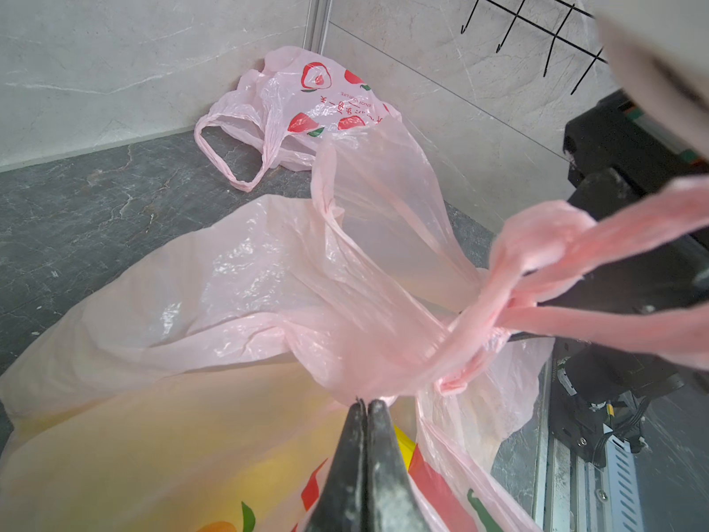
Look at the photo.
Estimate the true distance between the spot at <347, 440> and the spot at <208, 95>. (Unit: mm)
669 millimeters.
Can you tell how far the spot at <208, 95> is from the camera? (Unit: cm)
57.4 centimeters.
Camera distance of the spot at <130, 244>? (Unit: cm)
36.5 centimeters.
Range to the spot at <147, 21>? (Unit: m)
0.435 meters.
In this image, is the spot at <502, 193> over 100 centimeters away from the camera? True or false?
False.
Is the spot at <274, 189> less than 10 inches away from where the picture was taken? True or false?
False.
